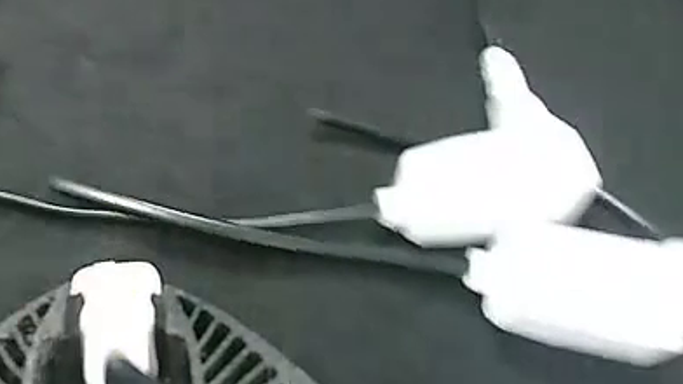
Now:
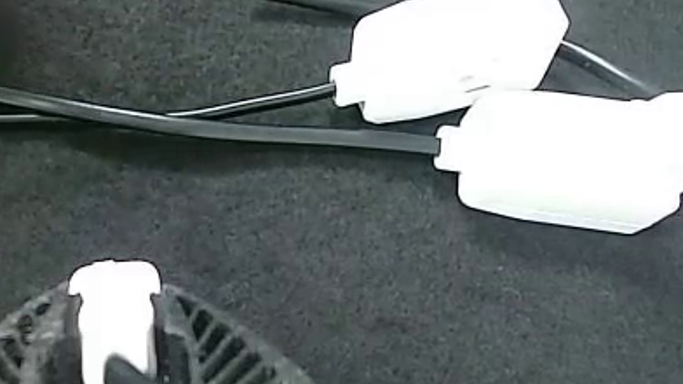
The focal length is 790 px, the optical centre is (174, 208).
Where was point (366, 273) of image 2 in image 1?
[401, 379]
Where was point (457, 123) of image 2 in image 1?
[484, 245]
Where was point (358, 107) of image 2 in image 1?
[399, 228]
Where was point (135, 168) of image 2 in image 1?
[196, 267]
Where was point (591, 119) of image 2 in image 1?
[611, 257]
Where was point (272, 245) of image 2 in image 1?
[316, 346]
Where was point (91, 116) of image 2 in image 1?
[158, 215]
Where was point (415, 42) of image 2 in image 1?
[454, 177]
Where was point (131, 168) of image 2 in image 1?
[193, 266]
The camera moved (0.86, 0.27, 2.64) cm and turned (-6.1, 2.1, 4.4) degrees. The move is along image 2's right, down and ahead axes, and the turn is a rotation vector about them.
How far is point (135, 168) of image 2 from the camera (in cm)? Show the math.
In image 1: (196, 267)
Lens distortion: small
Corrected for the turn = (196, 267) rotated by (6.1, -2.1, -4.4) degrees = (168, 182)
Disparity in x = 168 − 135 = 33 px
Pixels from centre = 168 − 174 = -6 px
Depth = (focal length × move right − pixels from centre × move ahead) / disparity = (790 × 0.86 − (-6) × 2.64) / 33 = (679.4 − (-15.84)) / 33 = 695.24 / 33 = 21.1 cm
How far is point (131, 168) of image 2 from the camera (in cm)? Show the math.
In image 1: (193, 266)
Lens distortion: small
Corrected for the turn = (193, 266) rotated by (6.1, -2.1, -4.4) degrees = (165, 181)
Disparity in x = 165 − 131 = 34 px
Pixels from centre = 165 − 174 = -9 px
Depth = (focal length × move right − pixels from centre × move ahead) / disparity = (790 × 0.86 − (-9) × 2.64) / 34 = (679.4 − (-23.76)) / 34 = 703.16 / 34 = 20.7 cm
